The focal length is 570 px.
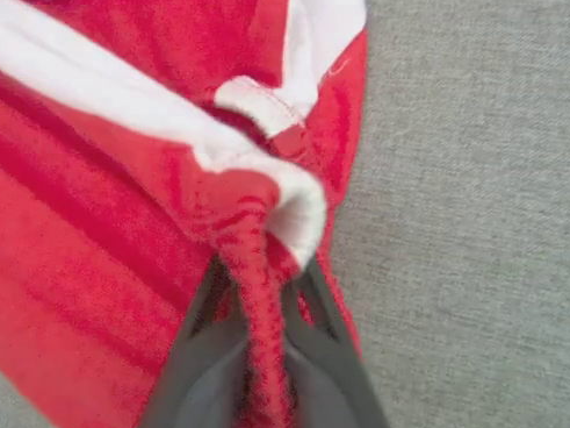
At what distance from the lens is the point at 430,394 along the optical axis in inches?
6.51

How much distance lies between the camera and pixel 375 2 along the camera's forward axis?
182 mm

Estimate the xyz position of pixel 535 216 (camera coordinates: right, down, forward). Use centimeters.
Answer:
(6.8, 0.1, 16.1)

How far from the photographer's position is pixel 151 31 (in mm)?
196

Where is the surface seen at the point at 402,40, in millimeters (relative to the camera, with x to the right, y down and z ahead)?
(36, -54, 178)

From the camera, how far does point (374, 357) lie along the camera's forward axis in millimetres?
172

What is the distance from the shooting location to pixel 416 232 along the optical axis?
0.171 m

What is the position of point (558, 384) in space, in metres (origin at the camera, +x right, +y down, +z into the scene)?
(0.071, 0.044, 0.155)

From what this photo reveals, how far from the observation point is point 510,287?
0.530ft

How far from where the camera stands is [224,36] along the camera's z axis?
189mm

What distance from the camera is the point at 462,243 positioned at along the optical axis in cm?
16.7

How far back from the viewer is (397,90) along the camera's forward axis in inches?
6.96
